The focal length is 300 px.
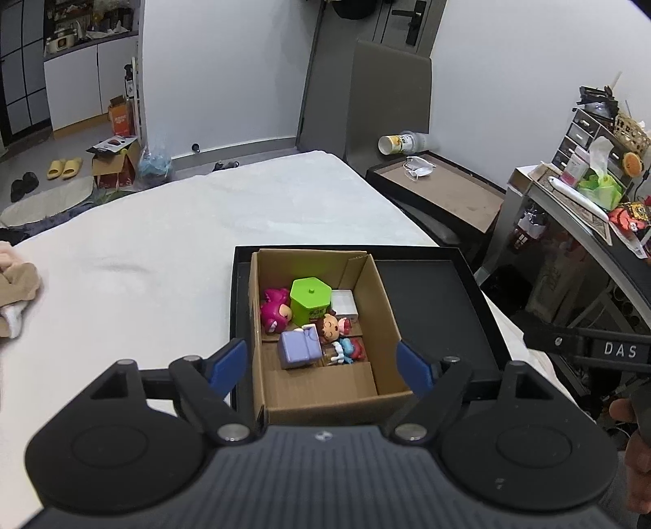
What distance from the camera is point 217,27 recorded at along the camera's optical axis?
3.317ft

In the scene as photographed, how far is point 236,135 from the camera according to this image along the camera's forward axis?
1532 millimetres

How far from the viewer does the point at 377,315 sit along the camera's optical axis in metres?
0.364

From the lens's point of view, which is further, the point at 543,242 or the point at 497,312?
the point at 543,242

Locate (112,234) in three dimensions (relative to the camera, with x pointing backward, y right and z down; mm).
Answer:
(-473, -404, -71)

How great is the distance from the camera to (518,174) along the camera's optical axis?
1.412ft

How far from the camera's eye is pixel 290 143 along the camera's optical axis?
1.769 metres

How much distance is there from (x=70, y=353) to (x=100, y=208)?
0.347 metres

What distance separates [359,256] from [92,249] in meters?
0.481

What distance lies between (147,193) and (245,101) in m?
1.124

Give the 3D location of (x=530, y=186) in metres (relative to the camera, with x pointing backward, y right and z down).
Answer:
(-0.426, 0.363, -0.150)

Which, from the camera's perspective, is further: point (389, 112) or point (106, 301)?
point (389, 112)

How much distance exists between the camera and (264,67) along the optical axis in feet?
4.295

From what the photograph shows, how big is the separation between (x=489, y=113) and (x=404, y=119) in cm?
30.5

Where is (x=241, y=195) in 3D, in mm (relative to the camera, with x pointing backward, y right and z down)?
(-607, -174, -161)

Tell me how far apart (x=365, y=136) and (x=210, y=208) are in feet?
1.825

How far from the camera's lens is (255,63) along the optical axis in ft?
4.153

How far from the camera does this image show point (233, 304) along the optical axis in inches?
15.89

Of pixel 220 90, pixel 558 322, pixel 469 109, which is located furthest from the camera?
pixel 220 90

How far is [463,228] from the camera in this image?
2.139ft

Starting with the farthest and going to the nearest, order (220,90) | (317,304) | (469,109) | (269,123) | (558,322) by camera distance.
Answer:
(269,123) → (220,90) → (469,109) → (558,322) → (317,304)

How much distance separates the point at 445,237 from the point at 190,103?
1.349 m

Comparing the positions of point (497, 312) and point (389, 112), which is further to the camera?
point (389, 112)
